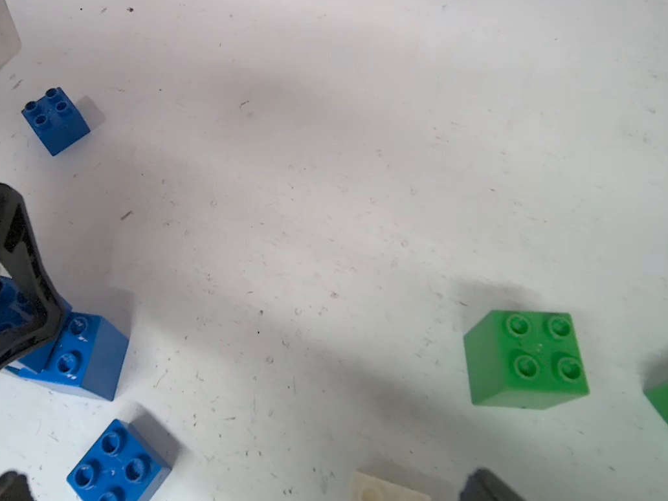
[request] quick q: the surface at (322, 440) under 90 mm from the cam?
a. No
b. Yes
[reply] a. No
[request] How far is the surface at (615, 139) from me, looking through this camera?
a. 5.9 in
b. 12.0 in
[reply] b. 12.0 in
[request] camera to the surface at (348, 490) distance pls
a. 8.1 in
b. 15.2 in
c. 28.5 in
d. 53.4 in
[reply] a. 8.1 in
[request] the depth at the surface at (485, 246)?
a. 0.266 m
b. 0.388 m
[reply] a. 0.266 m
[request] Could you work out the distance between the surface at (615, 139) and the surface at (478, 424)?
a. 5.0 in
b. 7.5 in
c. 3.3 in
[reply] b. 7.5 in
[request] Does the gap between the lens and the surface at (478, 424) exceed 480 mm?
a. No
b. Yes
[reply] a. No
